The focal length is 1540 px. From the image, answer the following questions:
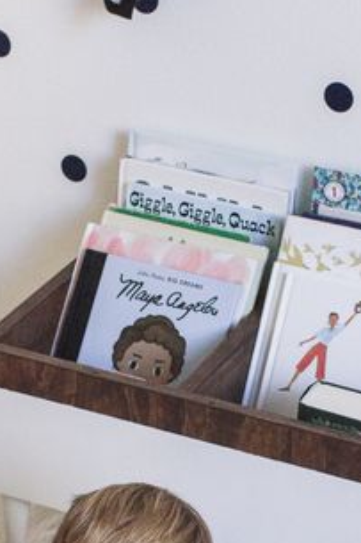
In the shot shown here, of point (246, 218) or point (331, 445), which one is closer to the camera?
point (331, 445)

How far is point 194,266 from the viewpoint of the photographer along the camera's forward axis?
1801 millimetres

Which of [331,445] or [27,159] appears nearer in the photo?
[331,445]

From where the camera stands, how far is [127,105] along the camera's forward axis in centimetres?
190

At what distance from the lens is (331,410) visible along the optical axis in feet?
5.32

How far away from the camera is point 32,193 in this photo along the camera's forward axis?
2009 mm

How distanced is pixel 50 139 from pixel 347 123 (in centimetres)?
40

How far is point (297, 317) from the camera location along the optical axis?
1.75 m

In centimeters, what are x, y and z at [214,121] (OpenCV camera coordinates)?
(4, -18, 186)

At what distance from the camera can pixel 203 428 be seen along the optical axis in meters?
1.61

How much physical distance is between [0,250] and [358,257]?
21.4 inches

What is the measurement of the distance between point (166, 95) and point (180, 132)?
0.05 meters

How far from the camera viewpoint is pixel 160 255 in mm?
1815

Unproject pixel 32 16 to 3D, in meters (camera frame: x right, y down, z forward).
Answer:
(-0.18, -0.31, 1.90)

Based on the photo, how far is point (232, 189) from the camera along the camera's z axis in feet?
6.04

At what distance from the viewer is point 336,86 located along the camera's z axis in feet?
5.80

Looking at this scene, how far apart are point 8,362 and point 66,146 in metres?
0.38

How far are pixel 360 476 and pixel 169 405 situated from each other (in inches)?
8.5

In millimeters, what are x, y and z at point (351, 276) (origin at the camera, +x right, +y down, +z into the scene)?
(194, 6, 1747)

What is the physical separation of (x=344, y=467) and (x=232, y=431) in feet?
0.41
